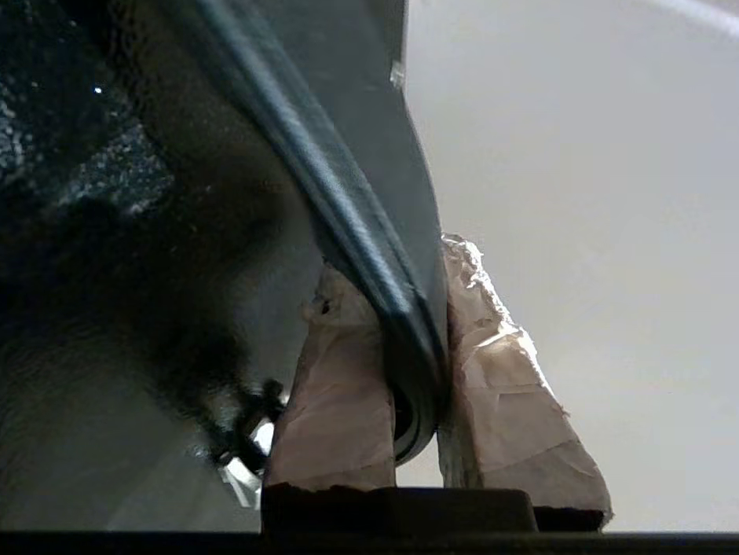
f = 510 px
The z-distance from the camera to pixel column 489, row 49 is 362mm.
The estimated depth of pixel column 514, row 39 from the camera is 357mm.
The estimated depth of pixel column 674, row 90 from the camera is 336mm.
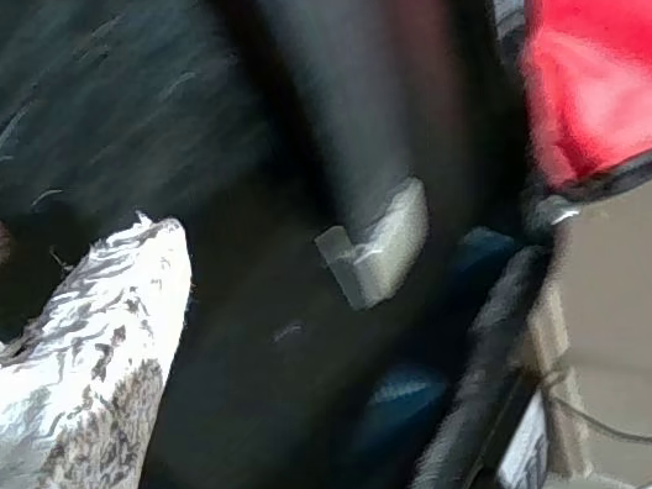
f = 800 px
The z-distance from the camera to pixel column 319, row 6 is 194mm.
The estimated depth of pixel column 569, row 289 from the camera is 574mm.
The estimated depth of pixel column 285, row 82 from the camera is 196mm.
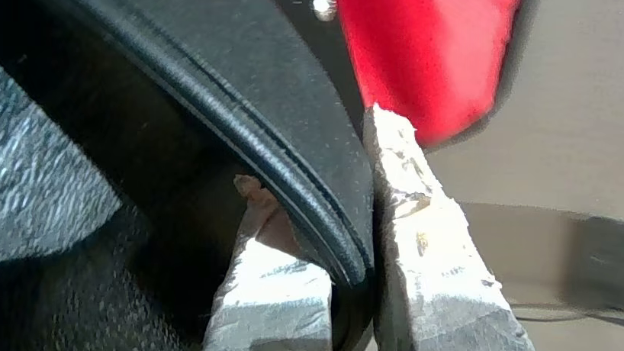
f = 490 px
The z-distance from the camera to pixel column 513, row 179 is 391mm.
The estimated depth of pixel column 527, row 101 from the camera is 320mm.
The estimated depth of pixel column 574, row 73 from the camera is 291mm.
